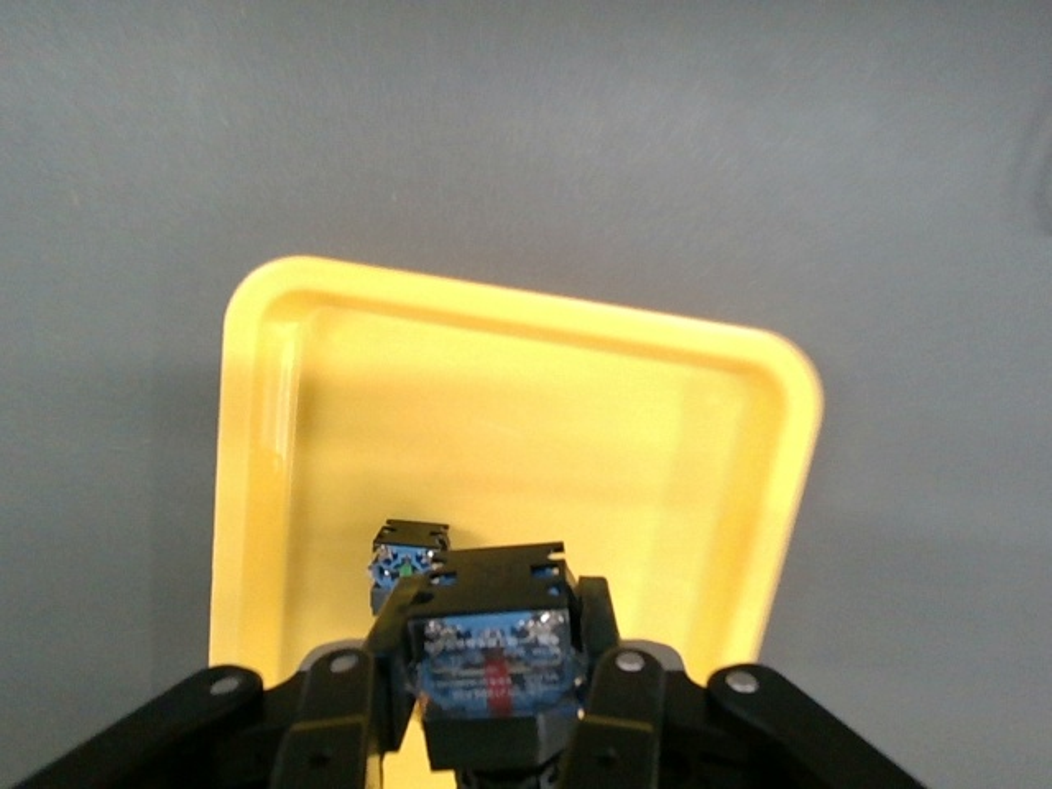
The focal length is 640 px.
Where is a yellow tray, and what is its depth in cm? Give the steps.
Position in the image: (645, 439)
Edges: (217, 468), (799, 492)
Span in the image = sqrt((799 - 217)^2 + (492 - 468)^2) = 582 px
True span ≈ 26.9 cm
Distance = focal length * true span / span in the image = 640 * 26.9 / 582 = 29.6 cm
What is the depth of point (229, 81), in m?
0.28
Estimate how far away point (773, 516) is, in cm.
29.6
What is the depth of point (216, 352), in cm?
31.3
